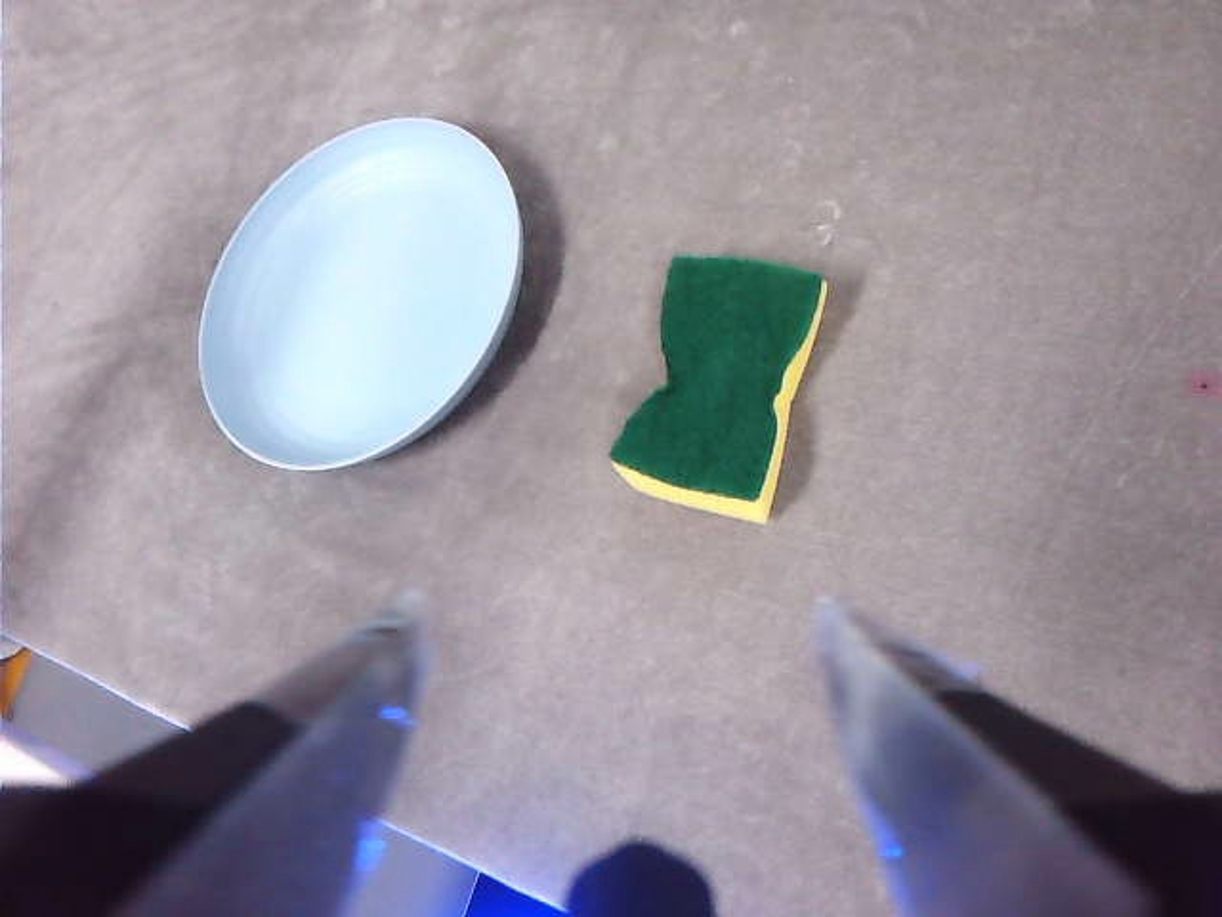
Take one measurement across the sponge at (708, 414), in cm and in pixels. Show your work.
Physical size ≈ 10.2 cm
Edges: (685, 503), (749, 261)
Size in pixels = √((749 - 685)² + (503 - 261)²) = 250 px
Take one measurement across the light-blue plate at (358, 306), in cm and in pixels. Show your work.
Physical size ≈ 19.8 cm
Edges: (254, 457), (469, 135)
Size in pixels = √((469 - 254)² + (457 - 135)²) = 387 px
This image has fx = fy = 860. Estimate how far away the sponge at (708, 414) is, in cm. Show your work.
Depth = focal length · physical size / size in pixels = 860 · 10.2 / 250 = 35.1 cm
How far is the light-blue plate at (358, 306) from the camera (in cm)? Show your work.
Depth = focal length · physical size / size in pixels = 860 · 19.8 / 387 = 44.0 cm
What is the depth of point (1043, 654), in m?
0.302
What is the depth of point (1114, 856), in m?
0.069
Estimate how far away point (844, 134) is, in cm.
39.1
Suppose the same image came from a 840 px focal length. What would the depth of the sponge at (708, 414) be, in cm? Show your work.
Depth = focal length · physical size / size in pixels = 840 · 10.2 / 250 = 34.3 cm
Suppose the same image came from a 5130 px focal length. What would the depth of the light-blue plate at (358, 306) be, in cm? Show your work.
Depth = focal length · physical size / size in pixels = 5130 · 19.8 / 387 = 262.5 cm
